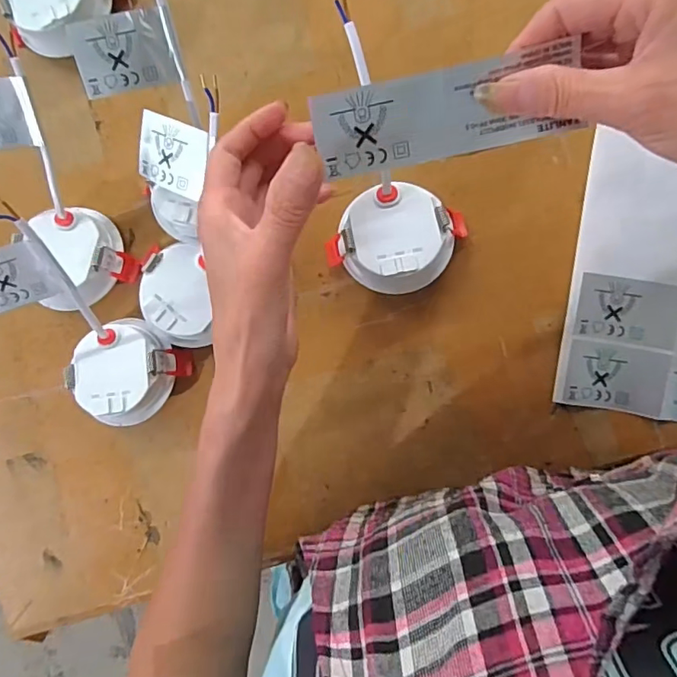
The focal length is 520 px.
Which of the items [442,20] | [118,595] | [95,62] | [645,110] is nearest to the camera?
[645,110]

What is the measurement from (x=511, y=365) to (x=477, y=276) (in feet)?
0.202

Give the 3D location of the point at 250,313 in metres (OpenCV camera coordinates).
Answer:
(-0.040, -0.013, 0.230)

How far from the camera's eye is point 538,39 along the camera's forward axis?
21.2 centimetres

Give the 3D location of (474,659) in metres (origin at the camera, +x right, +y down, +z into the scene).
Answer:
(0.044, 0.105, 0.189)

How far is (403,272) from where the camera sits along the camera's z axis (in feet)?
1.009

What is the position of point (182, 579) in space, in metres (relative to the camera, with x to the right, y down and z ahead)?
(-0.085, 0.128, 0.292)

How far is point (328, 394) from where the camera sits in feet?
1.179

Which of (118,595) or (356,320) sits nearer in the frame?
(356,320)

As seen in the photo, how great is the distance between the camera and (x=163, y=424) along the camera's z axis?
1.229ft

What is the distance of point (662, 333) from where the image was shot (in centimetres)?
33.4

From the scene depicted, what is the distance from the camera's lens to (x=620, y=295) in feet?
1.089

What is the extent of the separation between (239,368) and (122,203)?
18.9cm

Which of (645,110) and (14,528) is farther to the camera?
(14,528)

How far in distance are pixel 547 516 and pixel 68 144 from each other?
369mm

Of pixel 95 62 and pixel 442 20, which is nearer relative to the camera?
pixel 95 62

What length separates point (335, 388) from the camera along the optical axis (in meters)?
0.358

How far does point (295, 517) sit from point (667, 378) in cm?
25.6

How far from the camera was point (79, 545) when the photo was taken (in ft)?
1.280

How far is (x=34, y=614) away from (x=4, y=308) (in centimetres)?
24.7

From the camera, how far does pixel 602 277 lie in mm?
329

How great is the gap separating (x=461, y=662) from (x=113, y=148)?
353 mm

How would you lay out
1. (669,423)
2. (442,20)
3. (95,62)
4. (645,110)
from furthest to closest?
(669,423)
(442,20)
(95,62)
(645,110)
